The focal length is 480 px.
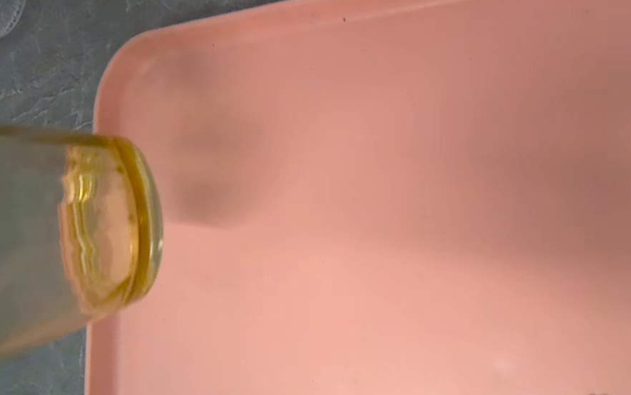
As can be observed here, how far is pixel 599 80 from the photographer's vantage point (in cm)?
14.6

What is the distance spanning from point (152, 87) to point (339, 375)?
0.158m

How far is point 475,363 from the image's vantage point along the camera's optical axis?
0.558 ft

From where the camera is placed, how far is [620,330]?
0.473ft

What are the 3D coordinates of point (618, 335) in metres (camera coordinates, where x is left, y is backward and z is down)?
(-0.098, -0.145, 0.042)

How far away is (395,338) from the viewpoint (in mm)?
187

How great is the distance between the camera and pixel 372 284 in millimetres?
192

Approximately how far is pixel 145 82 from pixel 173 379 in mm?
133

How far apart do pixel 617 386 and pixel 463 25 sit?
0.128 meters

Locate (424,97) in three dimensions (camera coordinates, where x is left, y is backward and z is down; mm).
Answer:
(-43, -180, -36)

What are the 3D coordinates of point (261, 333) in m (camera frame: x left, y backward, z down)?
(0.020, -0.220, 0.053)

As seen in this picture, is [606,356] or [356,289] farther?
[356,289]

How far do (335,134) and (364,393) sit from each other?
96mm

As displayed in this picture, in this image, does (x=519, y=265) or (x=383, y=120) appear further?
(x=383, y=120)

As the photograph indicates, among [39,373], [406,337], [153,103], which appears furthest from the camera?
[39,373]

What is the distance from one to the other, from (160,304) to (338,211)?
0.339 ft

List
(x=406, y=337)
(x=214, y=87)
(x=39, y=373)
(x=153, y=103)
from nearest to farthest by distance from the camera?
1. (x=406, y=337)
2. (x=214, y=87)
3. (x=153, y=103)
4. (x=39, y=373)

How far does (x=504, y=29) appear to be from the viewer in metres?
0.163

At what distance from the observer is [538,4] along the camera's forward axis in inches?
6.14

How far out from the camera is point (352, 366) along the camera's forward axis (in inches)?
7.73

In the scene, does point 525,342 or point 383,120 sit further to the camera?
point 383,120

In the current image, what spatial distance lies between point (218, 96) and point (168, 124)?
32 mm

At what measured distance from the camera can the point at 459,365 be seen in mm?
173
